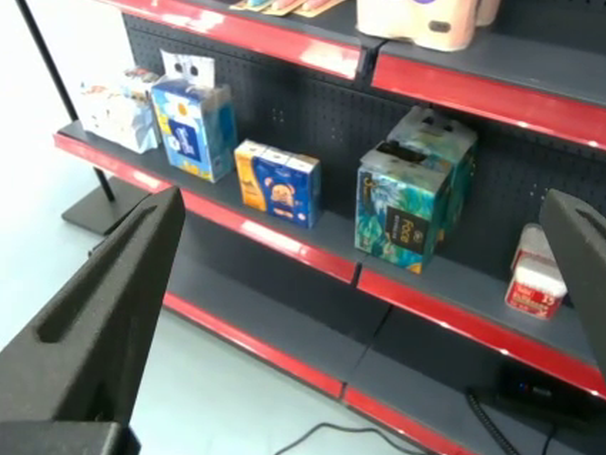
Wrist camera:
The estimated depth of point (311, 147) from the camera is 1.049 m.
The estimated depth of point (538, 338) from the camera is 0.712 m.
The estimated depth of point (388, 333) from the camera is 1.112 m.
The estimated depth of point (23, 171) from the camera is 1.736 m.
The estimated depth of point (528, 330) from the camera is 0.723 m.
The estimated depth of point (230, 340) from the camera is 1.210 m.
